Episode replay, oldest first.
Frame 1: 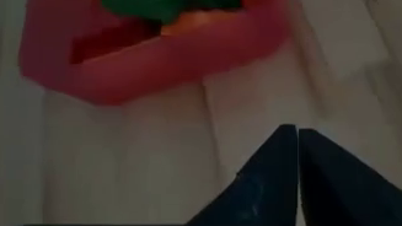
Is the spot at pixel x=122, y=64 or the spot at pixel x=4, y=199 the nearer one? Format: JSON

{"result": "spot at pixel x=122, y=64"}

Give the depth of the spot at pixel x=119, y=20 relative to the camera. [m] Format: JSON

{"result_m": 0.335}

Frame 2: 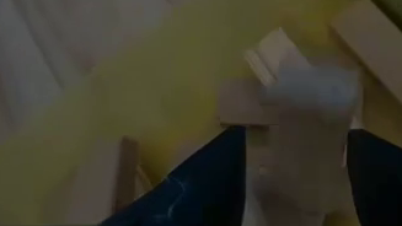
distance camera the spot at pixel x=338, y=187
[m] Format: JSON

{"result_m": 0.154}

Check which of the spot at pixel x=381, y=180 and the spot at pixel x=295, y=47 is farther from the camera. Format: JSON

{"result": "spot at pixel x=295, y=47"}

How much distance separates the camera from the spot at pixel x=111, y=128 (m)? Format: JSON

{"result_m": 0.212}

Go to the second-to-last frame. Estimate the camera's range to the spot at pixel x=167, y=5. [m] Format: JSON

{"result_m": 0.290}

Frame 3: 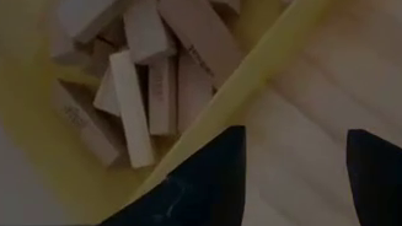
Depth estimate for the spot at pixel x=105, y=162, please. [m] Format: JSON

{"result_m": 0.266}

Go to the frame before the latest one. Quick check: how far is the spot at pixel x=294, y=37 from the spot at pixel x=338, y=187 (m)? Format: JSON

{"result_m": 0.089}

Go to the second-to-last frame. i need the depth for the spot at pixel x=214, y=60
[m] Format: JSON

{"result_m": 0.213}

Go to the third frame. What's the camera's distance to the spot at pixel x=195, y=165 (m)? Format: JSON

{"result_m": 0.083}

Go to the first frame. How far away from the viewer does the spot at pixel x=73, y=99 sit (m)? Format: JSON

{"result_m": 0.347}

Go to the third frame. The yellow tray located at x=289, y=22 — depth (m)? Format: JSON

{"result_m": 0.204}

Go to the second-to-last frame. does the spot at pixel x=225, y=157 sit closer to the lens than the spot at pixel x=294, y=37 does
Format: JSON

{"result": true}

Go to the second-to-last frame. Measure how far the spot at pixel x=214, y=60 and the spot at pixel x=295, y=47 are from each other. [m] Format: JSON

{"result_m": 0.046}

